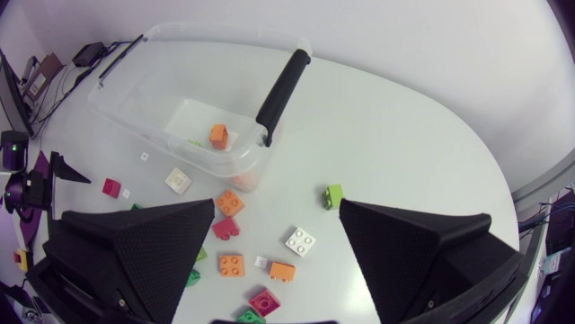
whats closer to the camera the spot at (173, 85) or the spot at (199, 40)
A. the spot at (173, 85)
B. the spot at (199, 40)
B

Judging from the image, how far is the container seen at (135, 85) from the orange brick seen at (218, 135)?
A. 0.018 m
B. 0.039 m
C. 0.178 m
D. 0.083 m
C

What's the camera's distance to the container seen at (135, 85)?
A. 0.165 m
B. 0.100 m
C. 0.273 m
C

please estimate depth for the orange brick seen at (218, 135)
A. 0.325 m
B. 0.709 m
C. 0.149 m
A

Work out how far the spot at (340, 315) is from the camera's viewpoint.
A. 0.114 m
B. 0.222 m
B

How far off is the spot at (223, 7) from whoever took this picture?
A. 1.023 m
B. 0.655 m
C. 0.268 m
D. 0.419 m
D

how about the spot at (207, 294), is it farther than 0.12 m from the camera
A. No
B. Yes
B

